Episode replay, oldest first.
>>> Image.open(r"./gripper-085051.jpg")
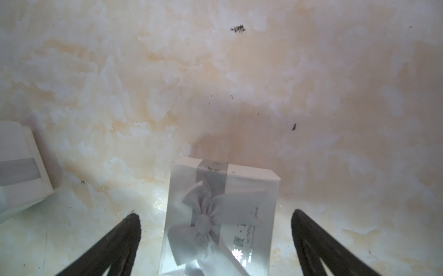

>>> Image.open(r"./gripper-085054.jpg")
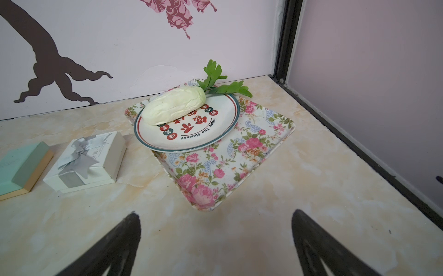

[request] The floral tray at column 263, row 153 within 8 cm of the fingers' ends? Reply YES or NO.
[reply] NO.
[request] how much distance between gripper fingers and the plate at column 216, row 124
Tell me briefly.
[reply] 21.2 cm, roughly.
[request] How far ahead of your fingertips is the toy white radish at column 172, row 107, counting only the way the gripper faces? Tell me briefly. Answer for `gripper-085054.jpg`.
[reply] Estimated 22.1 cm.
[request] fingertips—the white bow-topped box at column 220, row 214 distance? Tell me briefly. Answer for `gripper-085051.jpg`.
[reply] Approximately 0.4 cm.
